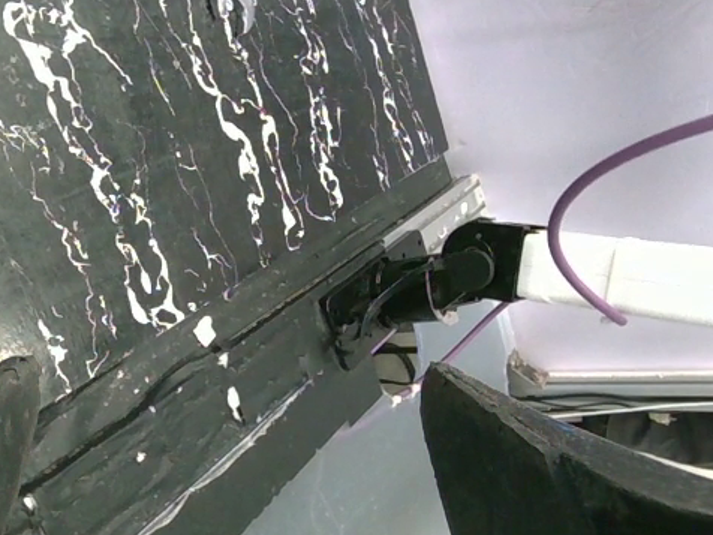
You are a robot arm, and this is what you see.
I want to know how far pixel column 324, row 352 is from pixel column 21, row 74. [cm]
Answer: 32.7
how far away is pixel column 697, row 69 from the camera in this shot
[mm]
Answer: 720
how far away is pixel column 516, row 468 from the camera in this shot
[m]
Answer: 0.103
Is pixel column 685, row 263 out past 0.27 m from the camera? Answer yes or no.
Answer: Yes
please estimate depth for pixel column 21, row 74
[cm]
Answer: 34.4
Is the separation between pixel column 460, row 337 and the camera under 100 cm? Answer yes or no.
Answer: Yes
